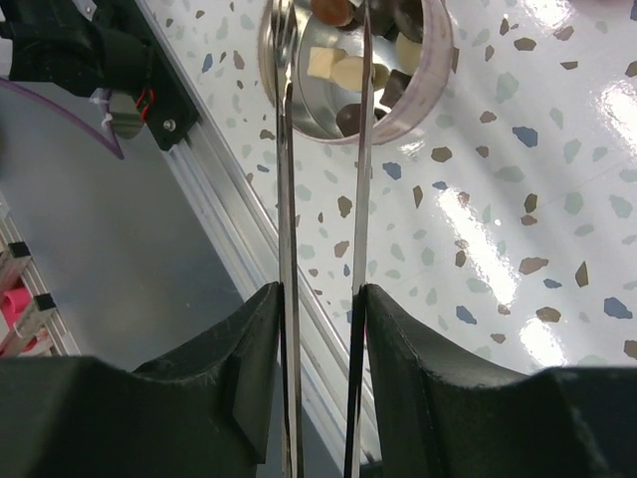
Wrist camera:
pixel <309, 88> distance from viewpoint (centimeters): 33.9
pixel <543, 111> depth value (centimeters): 26.7
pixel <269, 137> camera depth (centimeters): 39.0
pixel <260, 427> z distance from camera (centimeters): 10.2
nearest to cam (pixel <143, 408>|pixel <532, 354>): pixel <143, 408>
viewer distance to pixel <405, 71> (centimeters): 28.6
